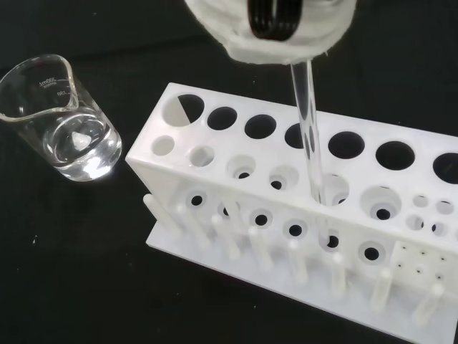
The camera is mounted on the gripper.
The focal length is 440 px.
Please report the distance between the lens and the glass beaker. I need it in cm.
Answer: 38.8 cm
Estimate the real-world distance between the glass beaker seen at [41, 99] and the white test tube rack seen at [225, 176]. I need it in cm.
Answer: 20.8 cm
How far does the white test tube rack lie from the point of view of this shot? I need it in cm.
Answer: 27.8 cm
